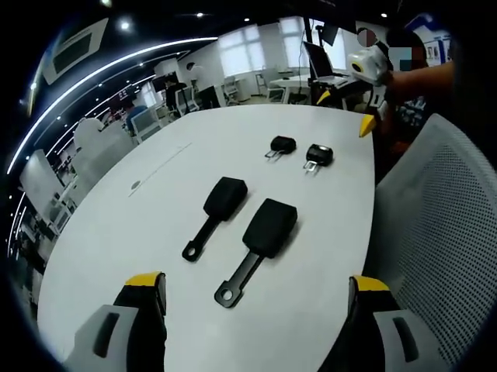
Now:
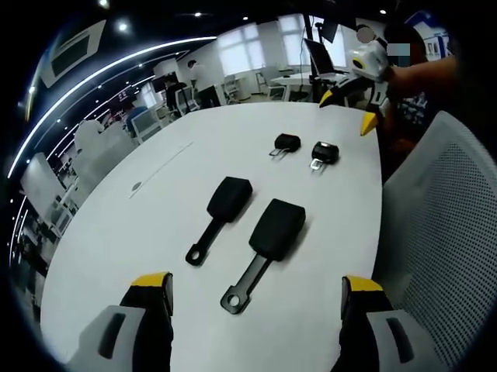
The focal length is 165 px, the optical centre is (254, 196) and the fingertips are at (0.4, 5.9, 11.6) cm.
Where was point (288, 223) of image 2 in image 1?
[280, 222]
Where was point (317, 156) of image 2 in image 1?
[311, 158]
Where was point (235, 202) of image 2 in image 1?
[230, 201]
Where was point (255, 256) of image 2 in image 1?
[248, 253]
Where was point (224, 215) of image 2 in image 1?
[220, 214]
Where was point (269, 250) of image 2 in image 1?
[262, 247]
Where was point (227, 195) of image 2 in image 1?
[223, 195]
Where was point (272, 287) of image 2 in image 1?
[264, 283]
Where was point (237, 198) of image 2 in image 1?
[232, 197]
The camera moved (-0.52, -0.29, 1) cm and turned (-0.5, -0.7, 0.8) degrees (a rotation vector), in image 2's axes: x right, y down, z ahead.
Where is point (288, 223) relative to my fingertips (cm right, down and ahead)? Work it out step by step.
Match in image 1: (280, 222)
Lens distortion: small
Corrected for the turn = (280, 222) rotated by (0.5, 0.7, -0.8) degrees = (282, 220)
Shift in x = 282 − 288 = -6 px, too small to triangulate
Depth ≈ 19.2 cm
Right of the camera ≈ 4.0 cm
Down from the camera ≈ 3.3 cm
Offset = (right, down, depth) − fingertips = (4.0, 3.3, 19.2) − (0.4, 5.9, 11.6) = (3.6, -2.6, 7.6) cm
Between the fingers? no
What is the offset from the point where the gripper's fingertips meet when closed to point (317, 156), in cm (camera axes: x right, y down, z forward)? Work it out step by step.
Match in image 1: (311, 158)
Lens distortion: small
Corrected for the turn = (311, 158) rotated by (0.5, 0.7, -0.8) degrees = (313, 156)
Shift in x = 313 − 317 = -4 px, too small to triangulate
Depth ≈ 30.5 cm
Right of the camera ≈ 12.5 cm
Down from the camera ≈ -7.9 cm
Offset = (right, down, depth) − fingertips = (12.5, -7.9, 30.5) − (0.4, 5.9, 11.6) = (12.1, -13.8, 18.9) cm
Between the fingers? no
